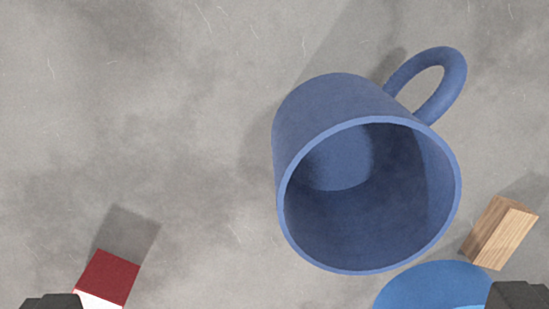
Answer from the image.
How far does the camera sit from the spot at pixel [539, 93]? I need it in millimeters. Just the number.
247
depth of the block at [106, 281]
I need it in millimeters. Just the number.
263
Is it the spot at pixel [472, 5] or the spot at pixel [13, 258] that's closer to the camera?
spot at pixel [472, 5]
